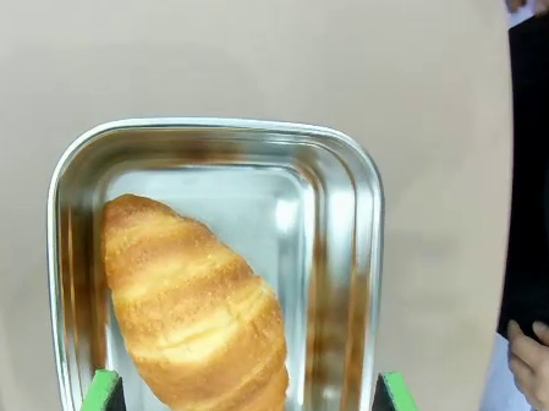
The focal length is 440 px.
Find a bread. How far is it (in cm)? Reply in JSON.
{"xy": [197, 329], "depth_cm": 16.9}
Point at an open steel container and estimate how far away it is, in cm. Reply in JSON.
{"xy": [358, 199], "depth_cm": 17.8}
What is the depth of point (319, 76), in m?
0.212
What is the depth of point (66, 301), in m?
0.158
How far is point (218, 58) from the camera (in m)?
0.201
